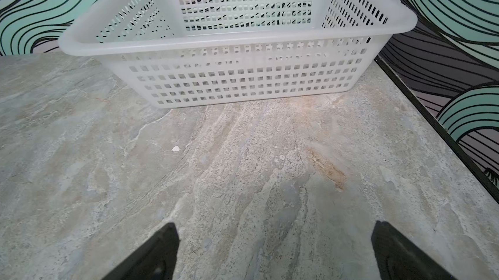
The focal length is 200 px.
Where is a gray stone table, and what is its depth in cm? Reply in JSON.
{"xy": [62, 130], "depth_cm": 23.8}
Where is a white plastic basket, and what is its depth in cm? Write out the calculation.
Location: (238, 40)
Opposite edges: (59, 45), (416, 24)
Apparent size = sqrt((416 - 59)**2 + (45 - 24)**2) = 358 px
True size ~ 32.8 cm
Depth = focal length * true size / apparent size = 200 * 32.8 / 358 = 18.3 cm
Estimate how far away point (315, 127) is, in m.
0.249
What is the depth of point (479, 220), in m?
0.181
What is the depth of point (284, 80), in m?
0.239
